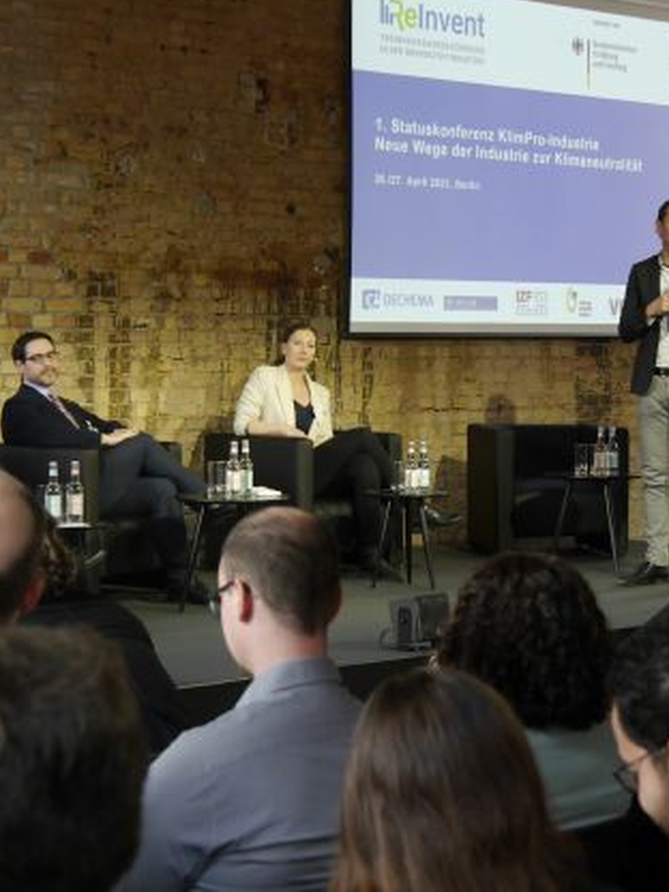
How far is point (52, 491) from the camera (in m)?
8.19
